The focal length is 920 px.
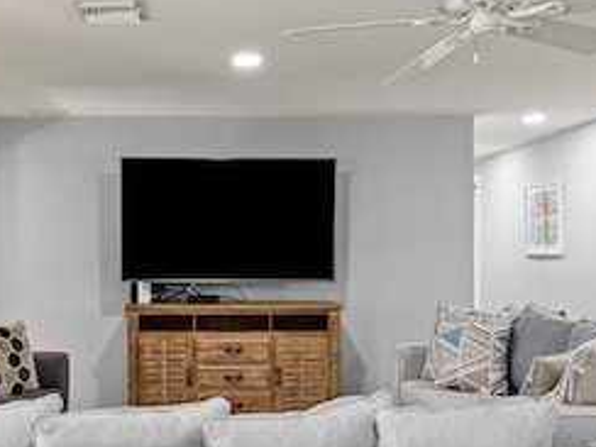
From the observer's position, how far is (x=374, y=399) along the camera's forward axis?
8.41 feet

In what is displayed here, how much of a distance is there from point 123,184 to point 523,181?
14.0 ft

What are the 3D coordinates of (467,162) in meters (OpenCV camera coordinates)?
(1.22, -0.44, 6.93)

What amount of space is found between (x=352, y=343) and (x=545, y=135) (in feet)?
9.45

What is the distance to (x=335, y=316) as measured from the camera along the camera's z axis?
626 cm

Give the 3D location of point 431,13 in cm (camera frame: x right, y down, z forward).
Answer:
(54, -87, 394)

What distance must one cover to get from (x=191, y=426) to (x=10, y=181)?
465cm

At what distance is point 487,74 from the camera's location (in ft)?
17.7

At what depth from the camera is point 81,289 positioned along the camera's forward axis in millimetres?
6601

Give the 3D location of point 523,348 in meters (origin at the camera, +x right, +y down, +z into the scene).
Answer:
(1.15, 0.65, 4.87)

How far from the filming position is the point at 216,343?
244 inches

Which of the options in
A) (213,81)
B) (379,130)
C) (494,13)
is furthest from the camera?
(379,130)

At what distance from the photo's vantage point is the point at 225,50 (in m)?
4.52

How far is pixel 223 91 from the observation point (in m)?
5.69

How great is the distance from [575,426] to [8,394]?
2646mm

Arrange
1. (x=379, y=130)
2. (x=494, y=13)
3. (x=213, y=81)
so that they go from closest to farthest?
(x=494, y=13) → (x=213, y=81) → (x=379, y=130)

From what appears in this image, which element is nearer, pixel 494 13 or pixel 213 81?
pixel 494 13

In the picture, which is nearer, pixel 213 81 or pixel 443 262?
pixel 213 81

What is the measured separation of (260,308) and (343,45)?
2344 mm

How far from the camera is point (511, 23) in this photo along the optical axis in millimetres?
3181

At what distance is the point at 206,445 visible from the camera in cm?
240

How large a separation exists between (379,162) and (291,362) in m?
1.65
